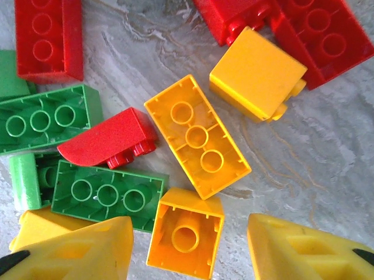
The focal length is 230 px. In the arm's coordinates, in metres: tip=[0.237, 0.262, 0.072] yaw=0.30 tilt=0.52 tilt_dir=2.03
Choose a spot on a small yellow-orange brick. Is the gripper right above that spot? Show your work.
Small yellow-orange brick: at (186, 239)
Spot straight below the gripper: (193, 215)
Gap right in the picture ≈ -0.005 m
Gap up in the picture ≈ -0.014 m
Picture right, in the arm's axes = (cos(yaw), sin(yaw)) = (cos(0.30), sin(0.30)) = (0.955, 0.296)
Picture up, in the arm's axes = (-sin(yaw), cos(yaw)) = (-0.296, 0.955)
Move = gap right × picture right + gap up × picture up = -0.005 × (0.955, 0.296) + (-0.014) × (-0.296, 0.955) = (-0.001, -0.015) m
Goal = tip + move = (0.237, 0.262) + (-0.001, -0.015) = (0.236, 0.247) m
Length of the move = √((-0.001)² + (-0.015)²) = 0.015 m
Lined up (within 0.02 m)? 0.015 < 0.02, so yes
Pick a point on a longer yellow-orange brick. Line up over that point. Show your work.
Longer yellow-orange brick: at (198, 136)
Spot straight below the gripper: (193, 215)
Gap right in the picture ≈ 0.002 m
Gap up in the picture ≈ 0.040 m
Picture right, in the arm's axes = (cos(yaw), sin(yaw)) = (cos(0.30), sin(0.30)) = (0.955, 0.296)
Picture up, in the arm's axes = (-sin(yaw), cos(yaw)) = (-0.296, 0.955)
Move = gap right × picture right + gap up × picture up = 0.002 × (0.955, 0.296) + 0.040 × (-0.296, 0.955) = (-0.010, 0.039) m
Goal = tip + move = (0.237, 0.262) + (-0.010, 0.039) = (0.227, 0.301) m
Length of the move = √((-0.010)² + 0.039²) = 0.040 m
Lined up already (within 0.02 m)? 0.040 ≥ 0.02, so no
